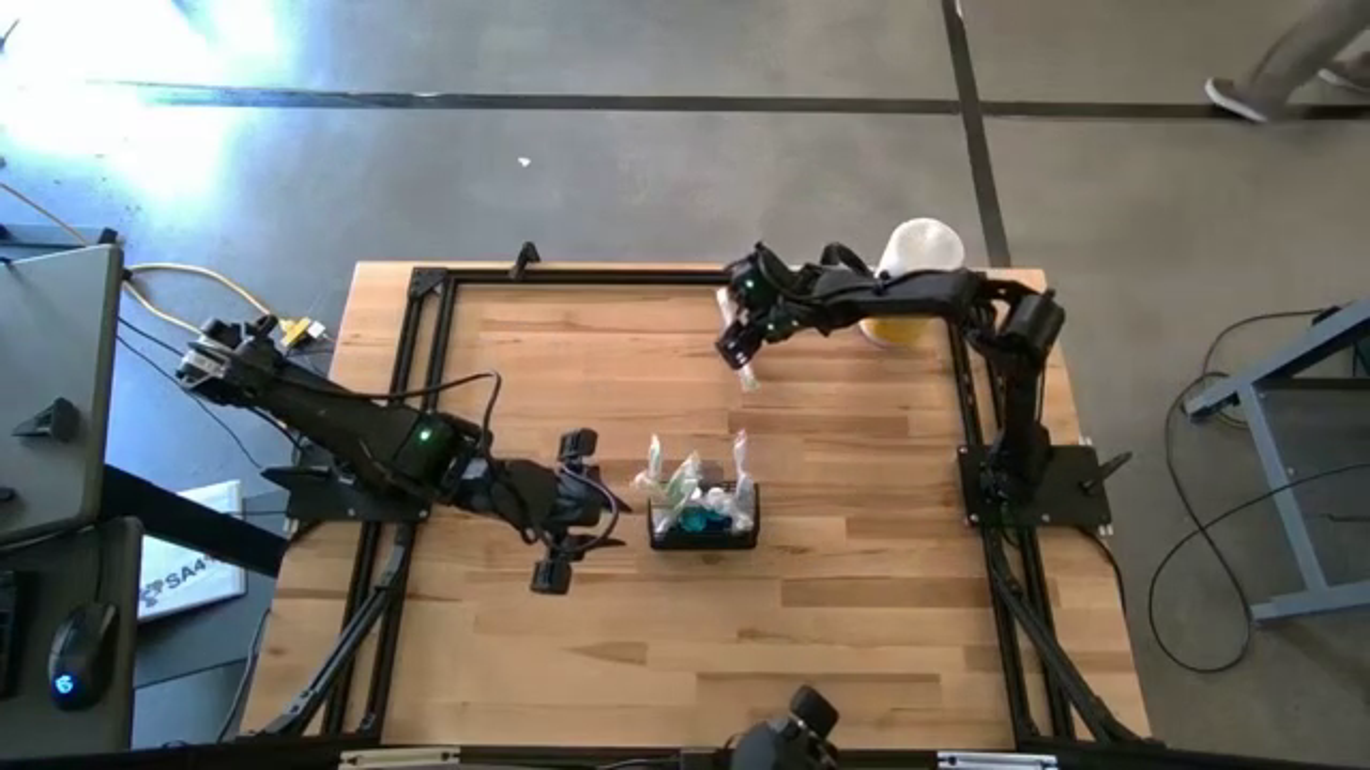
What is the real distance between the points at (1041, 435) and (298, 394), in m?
0.88
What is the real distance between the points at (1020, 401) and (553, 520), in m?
0.56
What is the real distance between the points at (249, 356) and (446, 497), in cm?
23.4
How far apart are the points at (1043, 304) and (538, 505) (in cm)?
56.5
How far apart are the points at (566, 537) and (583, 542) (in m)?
0.02
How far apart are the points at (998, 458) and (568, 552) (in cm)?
58.7
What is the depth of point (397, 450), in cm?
63.5
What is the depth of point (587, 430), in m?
0.75
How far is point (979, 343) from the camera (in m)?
0.74
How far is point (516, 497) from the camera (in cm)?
61.1
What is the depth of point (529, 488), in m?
0.62
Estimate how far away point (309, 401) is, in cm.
64.4
